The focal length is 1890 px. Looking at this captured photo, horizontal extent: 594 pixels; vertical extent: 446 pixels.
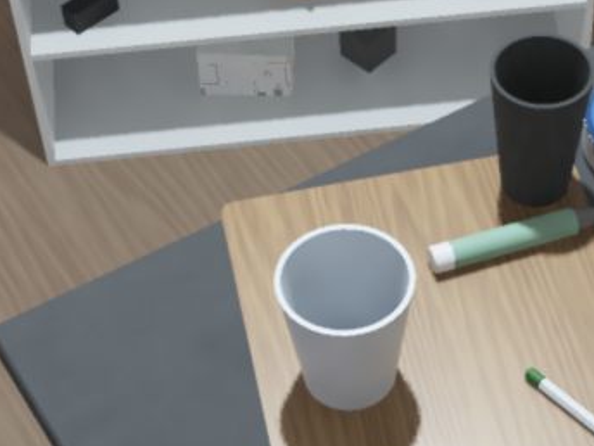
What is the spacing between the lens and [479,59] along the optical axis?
2.57 m

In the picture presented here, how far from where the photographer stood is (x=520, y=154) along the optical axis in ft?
4.05

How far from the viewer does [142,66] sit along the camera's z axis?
259.7 centimetres

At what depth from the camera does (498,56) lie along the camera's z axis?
4.007 feet

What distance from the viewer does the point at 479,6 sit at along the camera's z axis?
2.36 metres

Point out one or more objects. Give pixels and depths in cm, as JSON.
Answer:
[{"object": "cup", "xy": [534, 128], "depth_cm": 120.8}, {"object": "marker", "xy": [515, 237], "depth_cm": 124.1}]
